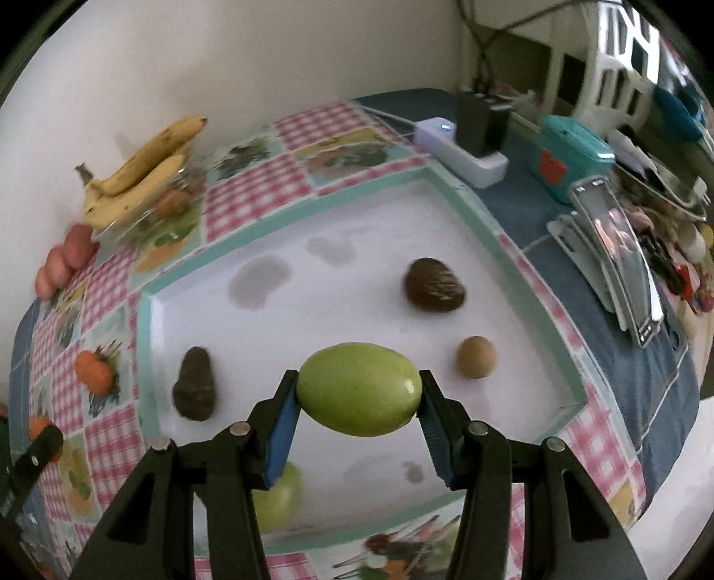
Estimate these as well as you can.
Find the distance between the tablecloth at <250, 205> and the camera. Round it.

26 cm

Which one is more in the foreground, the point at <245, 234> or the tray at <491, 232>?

the tray at <491, 232>

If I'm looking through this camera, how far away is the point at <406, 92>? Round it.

38 cm

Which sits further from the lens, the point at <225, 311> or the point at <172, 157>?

the point at <172, 157>

